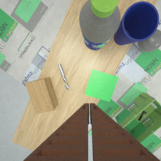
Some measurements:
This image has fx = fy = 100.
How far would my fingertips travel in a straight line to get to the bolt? 0.265 m
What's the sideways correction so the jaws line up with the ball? 0.149 m right
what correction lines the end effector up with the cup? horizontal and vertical 0.111 m right / 0.138 m up
